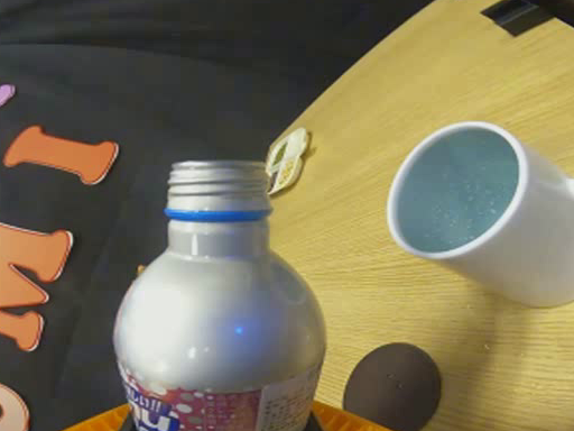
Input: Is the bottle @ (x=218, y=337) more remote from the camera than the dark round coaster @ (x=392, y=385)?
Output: No
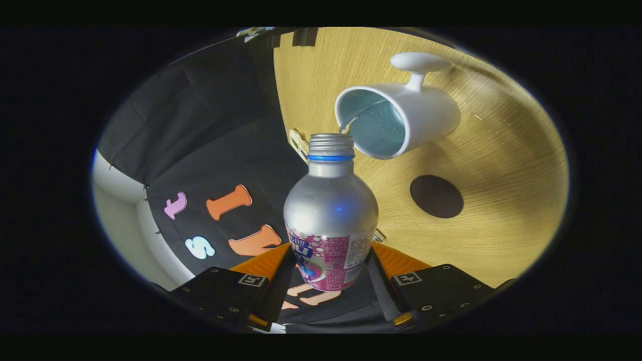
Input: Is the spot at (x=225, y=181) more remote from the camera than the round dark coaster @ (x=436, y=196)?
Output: Yes
